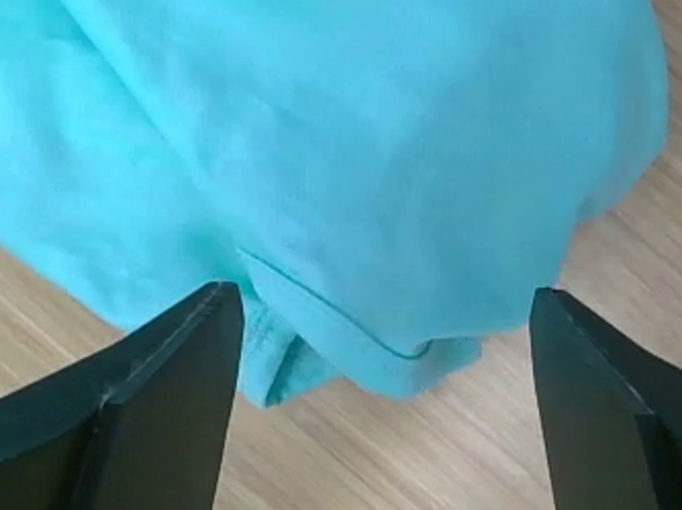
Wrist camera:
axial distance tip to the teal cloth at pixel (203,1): 11.5 centimetres
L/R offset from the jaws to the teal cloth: 5.4 centimetres left
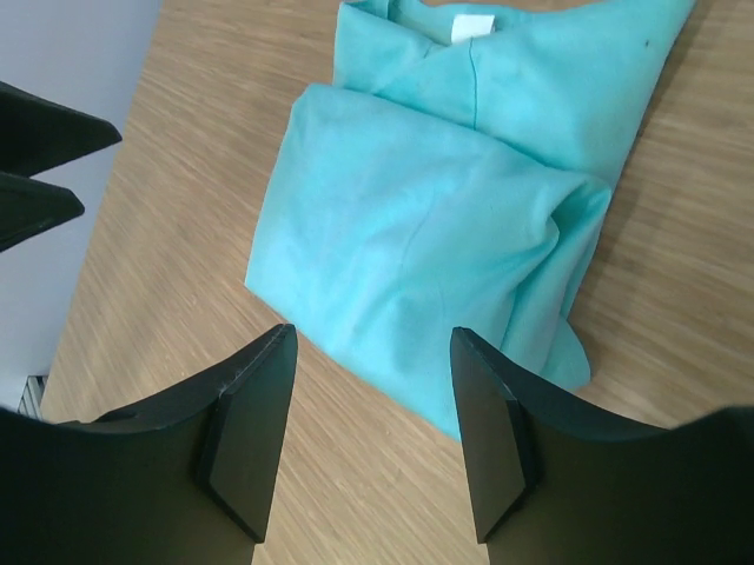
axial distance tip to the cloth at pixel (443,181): 9.9 centimetres
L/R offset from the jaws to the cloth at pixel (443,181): 3.4 centimetres right
